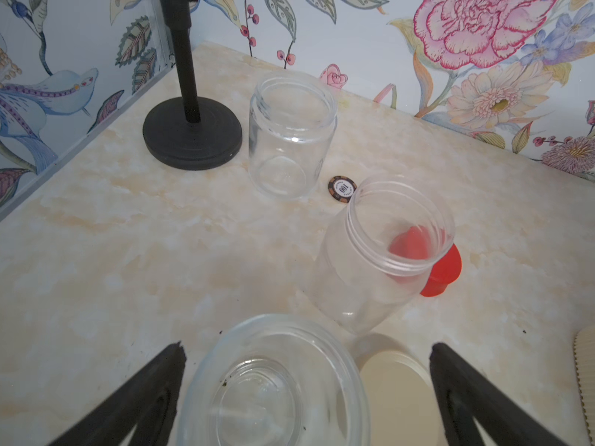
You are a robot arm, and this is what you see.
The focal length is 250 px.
From the viewpoint of this photo, the tall jar seen at (375, 262) is 13.5cm away.
Out of the point at (465, 199) and the point at (245, 25), closest to the camera is the point at (465, 199).
By my estimate, the point at (531, 362) is 24.6cm from the camera.
The distance from the camera to the point at (493, 301) is 27.5cm.
Of the point at (176, 40) and the point at (287, 16), the one farther from the camera is the point at (287, 16).
The actual distance between the point at (287, 16) and the tall jar seen at (375, 262) is close to 41.0cm.
